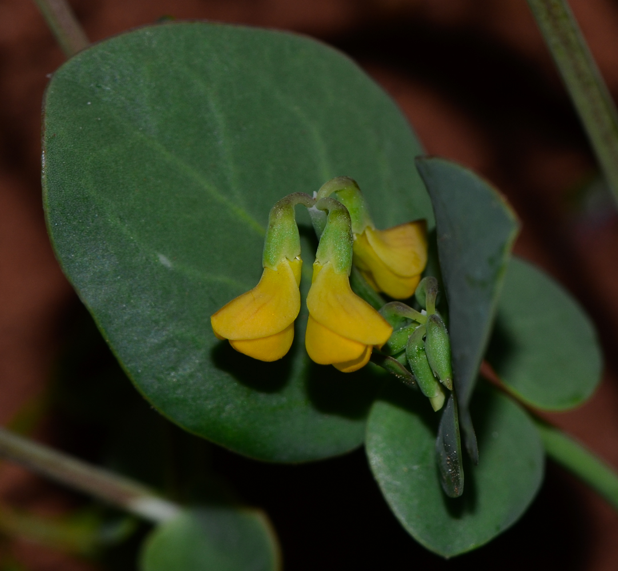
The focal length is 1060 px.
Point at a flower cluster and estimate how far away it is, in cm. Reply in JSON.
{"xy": [329, 281], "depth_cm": 5.9}
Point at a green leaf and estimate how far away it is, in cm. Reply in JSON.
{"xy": [207, 207], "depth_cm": 6.5}
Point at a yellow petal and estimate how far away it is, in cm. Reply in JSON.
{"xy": [260, 306], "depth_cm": 5.9}
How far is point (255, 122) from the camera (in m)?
0.068
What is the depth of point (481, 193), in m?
0.052
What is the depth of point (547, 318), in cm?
8.2
